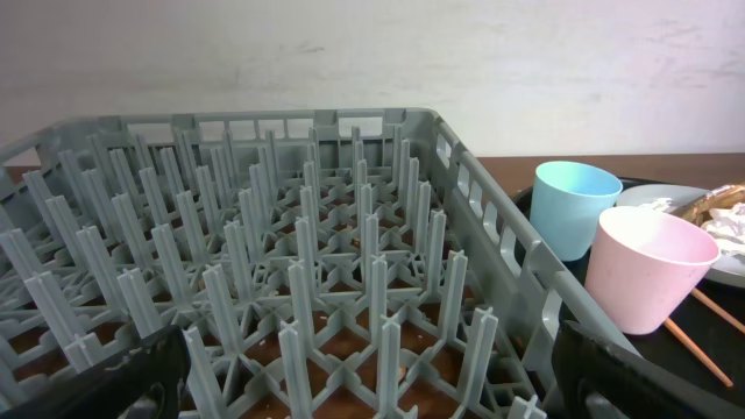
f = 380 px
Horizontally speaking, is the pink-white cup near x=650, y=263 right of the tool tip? Yes.
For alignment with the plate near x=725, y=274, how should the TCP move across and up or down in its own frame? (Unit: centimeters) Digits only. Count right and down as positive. (32.5, 13.3)
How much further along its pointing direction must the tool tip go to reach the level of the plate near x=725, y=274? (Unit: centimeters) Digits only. 21.4
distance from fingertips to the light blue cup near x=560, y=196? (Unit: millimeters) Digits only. 310
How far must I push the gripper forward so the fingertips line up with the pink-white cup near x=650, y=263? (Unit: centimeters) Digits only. 14.9
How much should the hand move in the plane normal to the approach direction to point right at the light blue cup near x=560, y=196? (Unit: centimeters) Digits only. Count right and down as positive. (17.2, 7.0)
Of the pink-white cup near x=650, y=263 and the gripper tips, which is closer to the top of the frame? The pink-white cup near x=650, y=263.
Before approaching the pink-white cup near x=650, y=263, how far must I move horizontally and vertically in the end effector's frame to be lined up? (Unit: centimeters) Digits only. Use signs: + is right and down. (19.4, 7.7)
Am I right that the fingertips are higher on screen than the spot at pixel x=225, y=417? Yes.
